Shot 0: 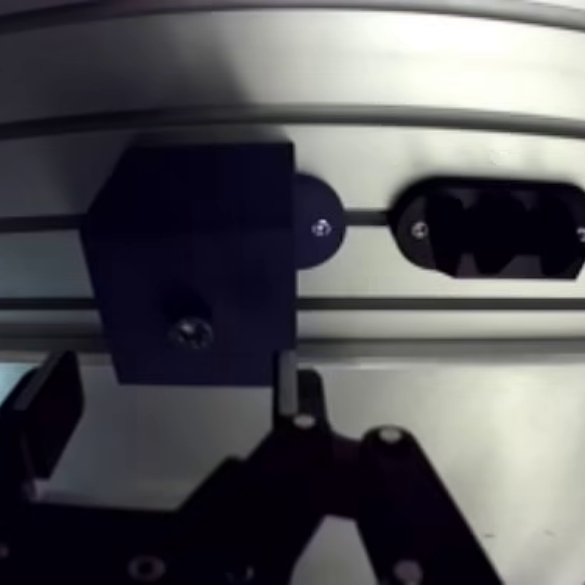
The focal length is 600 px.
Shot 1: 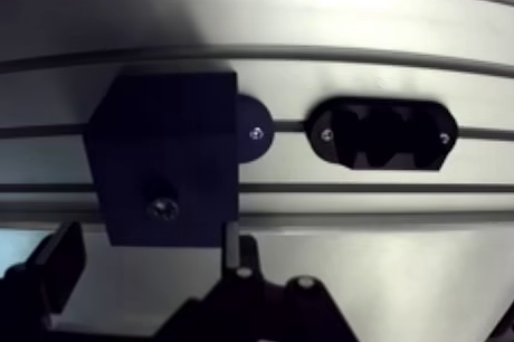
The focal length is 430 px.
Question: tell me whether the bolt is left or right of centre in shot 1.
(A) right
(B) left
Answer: (B)

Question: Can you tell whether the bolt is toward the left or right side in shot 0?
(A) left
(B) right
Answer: (A)

